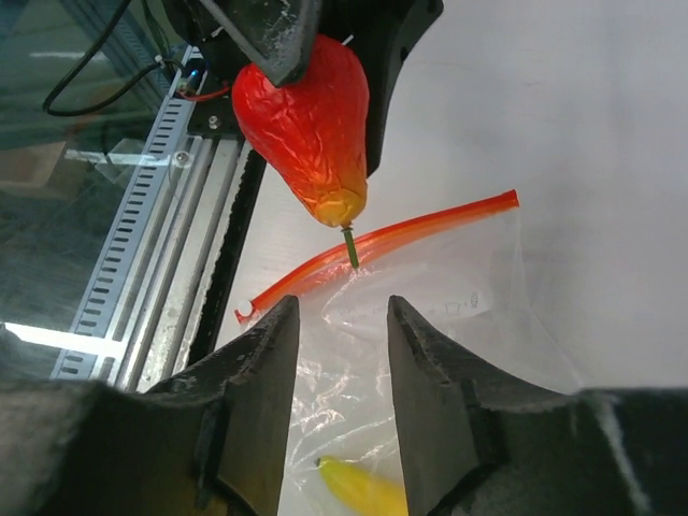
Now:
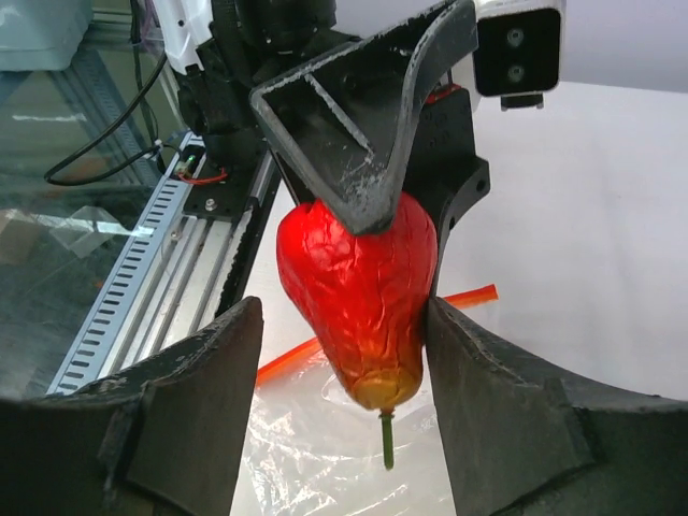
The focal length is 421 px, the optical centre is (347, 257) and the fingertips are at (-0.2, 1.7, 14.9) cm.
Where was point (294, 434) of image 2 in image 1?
[304, 355]
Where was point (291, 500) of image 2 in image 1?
[304, 417]
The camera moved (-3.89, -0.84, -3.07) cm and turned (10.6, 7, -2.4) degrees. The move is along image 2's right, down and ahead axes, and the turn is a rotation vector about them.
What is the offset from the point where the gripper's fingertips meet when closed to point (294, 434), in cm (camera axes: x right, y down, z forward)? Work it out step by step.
In image 1: (304, 355)
Lens distortion: small
Without the rotation = (304, 355) rotated by (-10.6, -7, 2.4) degrees = (240, 442)
Disparity in x = 240 - 294 = -54 px
Pixels from centre = 240 - 347 = -107 px
Depth = (focal length × move right - pixels from centre × move ahead) / disparity = (421 × (-3.89) - (-107) × (-3.07)) / (-54) = (-1637.69 - 328.49) / (-54) = -1966.18 / (-54) = 36.4 cm
Right of the camera ≈ -4.7 cm
Down from the camera ≈ 15.5 cm
From the fingertips = (right, down, depth) - fingertips = (-4.7, 15.5, 36.4) - (-0.2, 1.7, 14.9) = (-4.5, 13.8, 21.5) cm
Would the fingertips close on that exact spot? no
